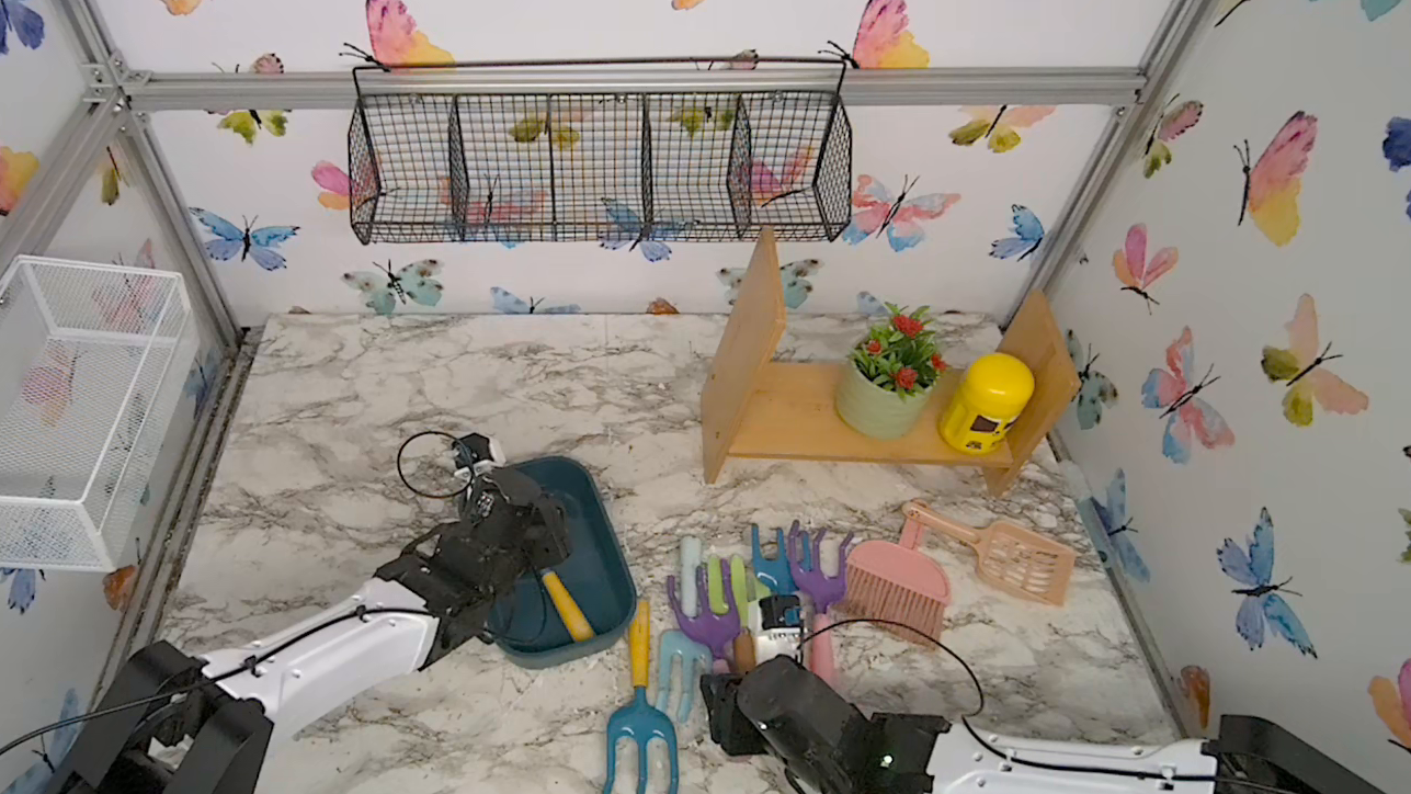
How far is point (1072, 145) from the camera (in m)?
1.04
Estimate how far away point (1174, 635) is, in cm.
98.0
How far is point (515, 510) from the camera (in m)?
0.68
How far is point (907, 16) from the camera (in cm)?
92.0
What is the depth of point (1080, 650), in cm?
92.1
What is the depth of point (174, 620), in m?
0.95
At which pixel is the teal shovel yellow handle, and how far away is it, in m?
(579, 628), 0.913 m
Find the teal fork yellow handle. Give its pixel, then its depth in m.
(641, 725), 0.852 m
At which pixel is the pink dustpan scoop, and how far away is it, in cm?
(1042, 569), 98.2 cm
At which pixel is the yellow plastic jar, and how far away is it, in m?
(998, 388), 0.923 m
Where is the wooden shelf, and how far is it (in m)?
(757, 407), 1.047 m
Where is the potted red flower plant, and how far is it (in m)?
(892, 372), 0.921 m
